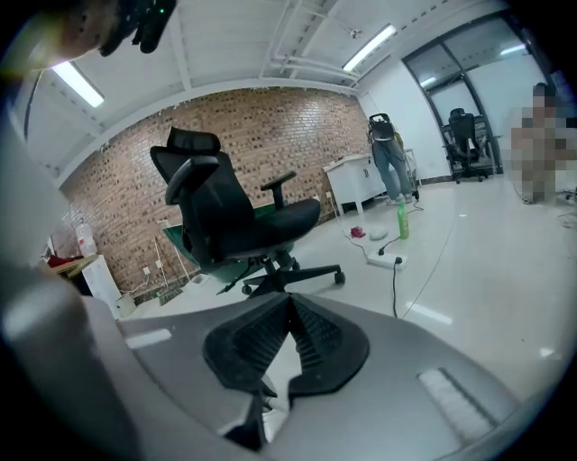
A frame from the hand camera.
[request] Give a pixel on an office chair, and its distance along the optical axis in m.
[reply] (x=234, y=216), 0.74 m
